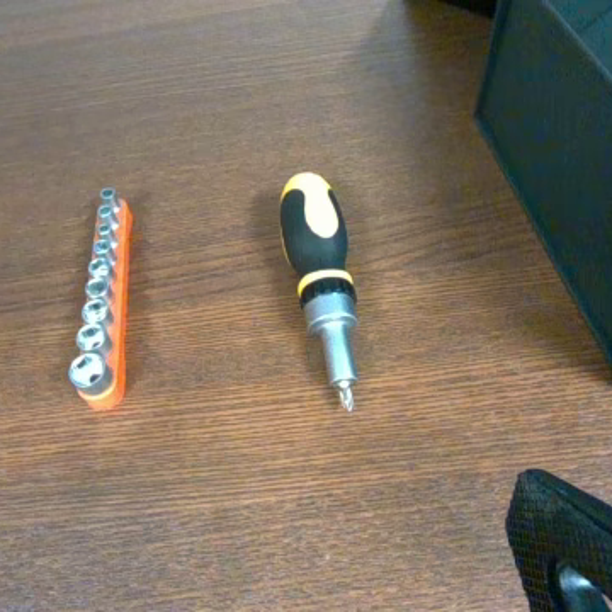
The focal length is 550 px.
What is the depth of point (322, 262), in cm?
24.3
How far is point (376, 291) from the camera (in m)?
0.259
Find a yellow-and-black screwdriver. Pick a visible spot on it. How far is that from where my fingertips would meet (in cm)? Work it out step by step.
Where the fingertips would meet: at (246, 502), depth ~ 9.5 cm
Yellow-and-black screwdriver: at (313, 228), depth ~ 24.8 cm
Ahead = object depth - fingertip depth = 24.8 - 9.5 = 15.3 cm
Right of the fingertips ~ 2.8 cm
Down from the fingertips ~ -6.9 cm
Distance = sqrt(ahead**2 + right**2 + down**2) = sqrt(15.3**2 + 2.8**2 + (-6.9)**2) = 17.0 cm
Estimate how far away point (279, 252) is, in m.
0.279
